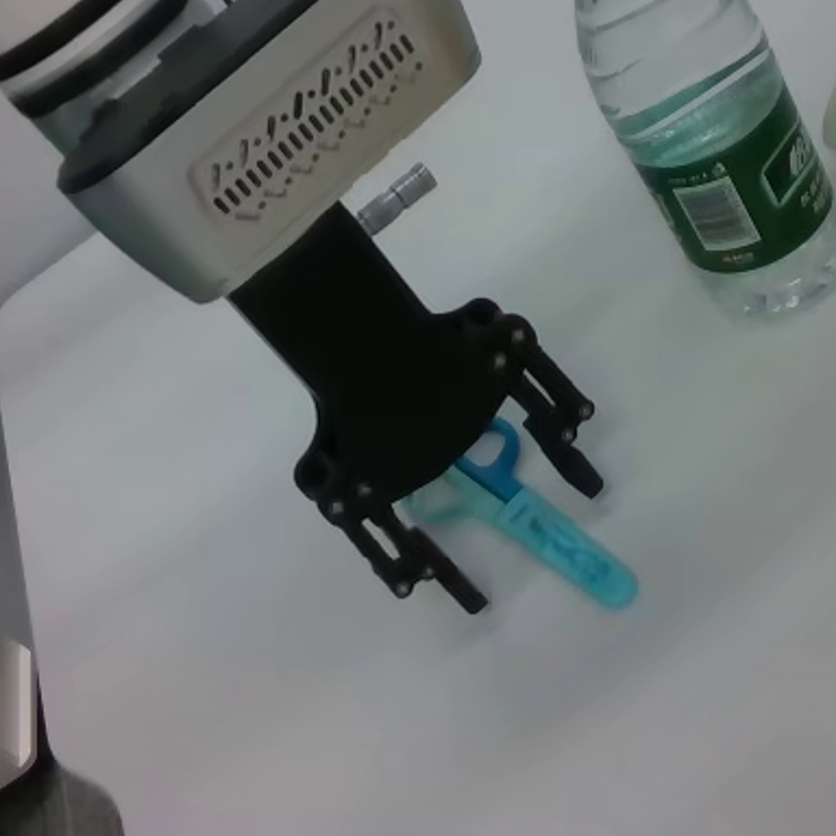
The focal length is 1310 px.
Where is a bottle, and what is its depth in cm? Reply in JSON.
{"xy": [682, 72], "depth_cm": 42.5}
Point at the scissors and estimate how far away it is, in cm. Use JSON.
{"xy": [475, 488], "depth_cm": 49.4}
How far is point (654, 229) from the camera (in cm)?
56.1
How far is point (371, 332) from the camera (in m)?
0.37
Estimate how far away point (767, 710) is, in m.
0.38
